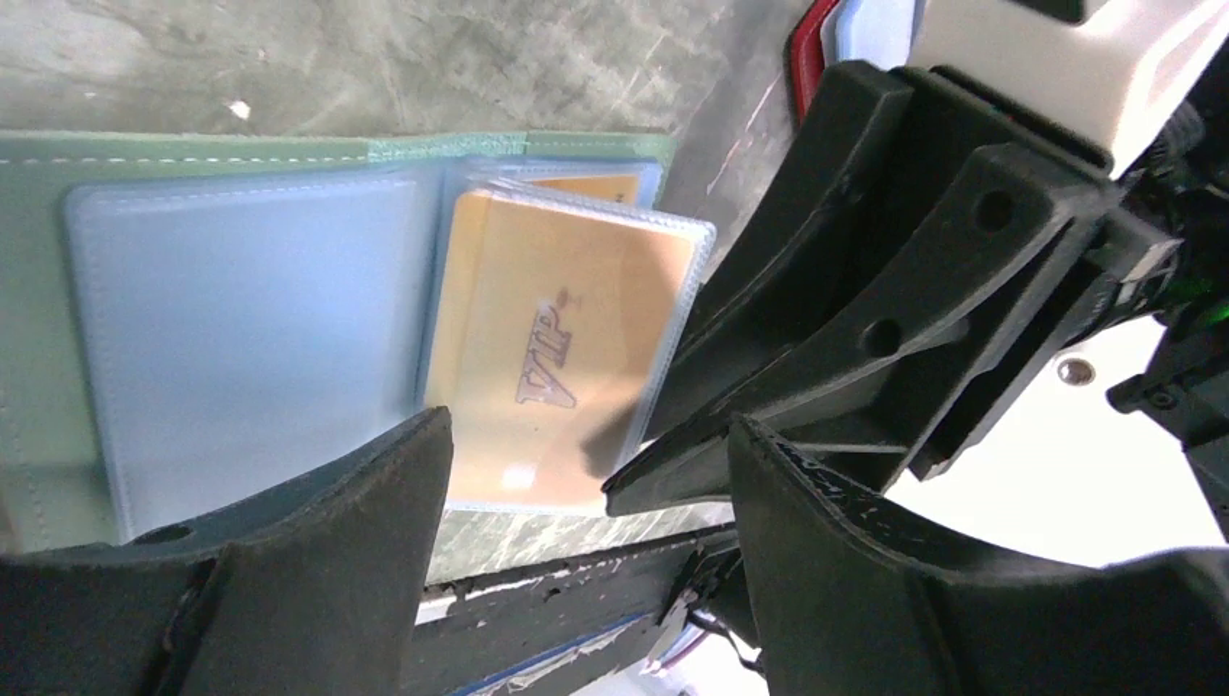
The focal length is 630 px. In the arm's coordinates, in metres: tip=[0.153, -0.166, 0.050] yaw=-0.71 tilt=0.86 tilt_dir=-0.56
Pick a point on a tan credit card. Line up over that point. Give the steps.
Tan credit card: pixel (557, 342)
Going straight down, the gripper lands at: (540, 391)
Gap right in the picture ≈ 0.007 m
Gap up in the picture ≈ 0.014 m
Picture right, in the arm's axes = (cos(yaw), sin(yaw)) = (cos(-0.71), sin(-0.71)) = (0.758, -0.652)
Picture up, in the arm's axes = (-sin(yaw), cos(yaw)) = (0.652, 0.758)
Move = gap right × picture right + gap up × picture up = 0.007 × (0.758, -0.652) + 0.014 × (0.652, 0.758) = (0.014, 0.006) m
Target = tip + move = (0.153, -0.166) + (0.014, 0.006) = (0.167, -0.160) m
Distance to move = √(0.014² + 0.006²) = 0.015 m
Lined up before moving (within 0.02 m)? 0.015 < 0.02, so yes
